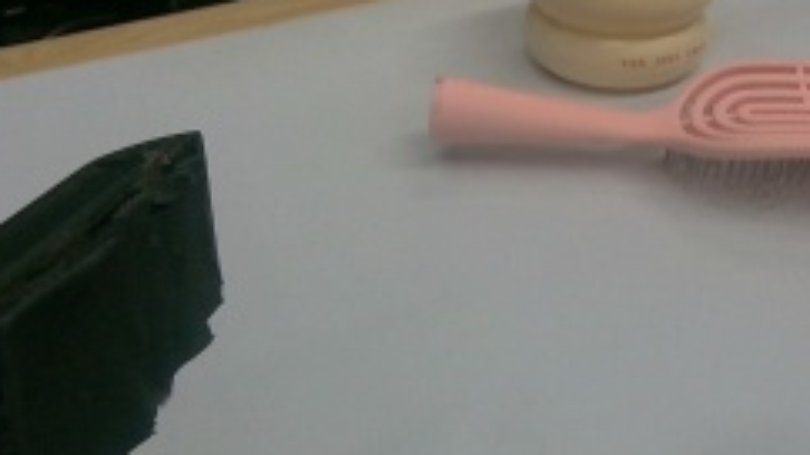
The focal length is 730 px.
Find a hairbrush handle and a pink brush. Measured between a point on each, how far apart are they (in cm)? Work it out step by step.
Hairbrush handle: pixel (480, 115), depth: about 31.7 cm
Pink brush: pixel (781, 128), depth: about 30.4 cm
Gap in the image plane: about 12.7 cm
Depth gap = 31.7 - 30.4 = 1.3 cm
Straight-line distance = sqrt(gap in the image plane^2 + depth gap^2) = sqrt(12.7^2 + 1.3^2) = 12.8 cm
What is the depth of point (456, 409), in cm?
22.8
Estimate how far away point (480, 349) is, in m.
0.248
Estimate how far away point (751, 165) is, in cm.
32.7
